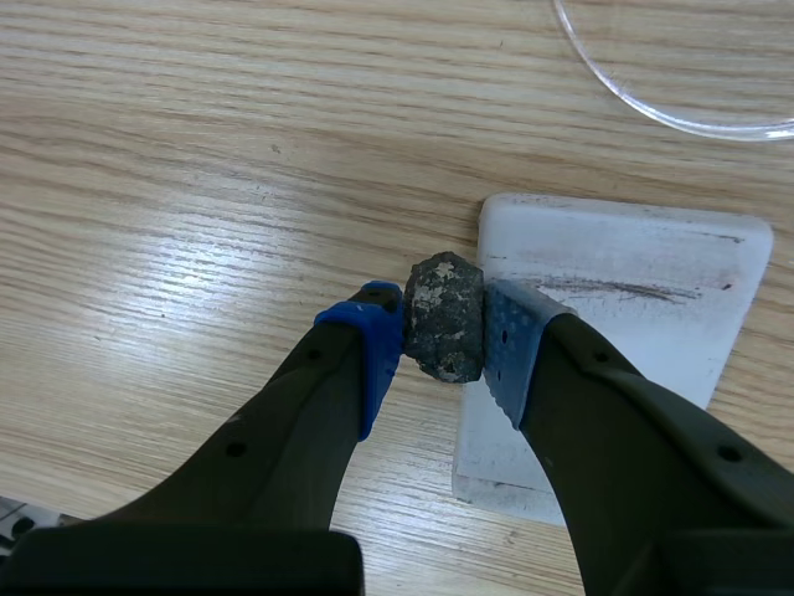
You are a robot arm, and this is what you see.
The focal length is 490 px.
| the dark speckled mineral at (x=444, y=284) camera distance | 5.1 inches |
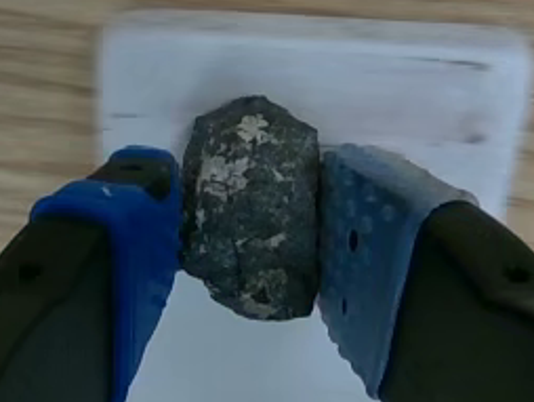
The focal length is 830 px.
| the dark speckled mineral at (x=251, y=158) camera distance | 5.0 inches |
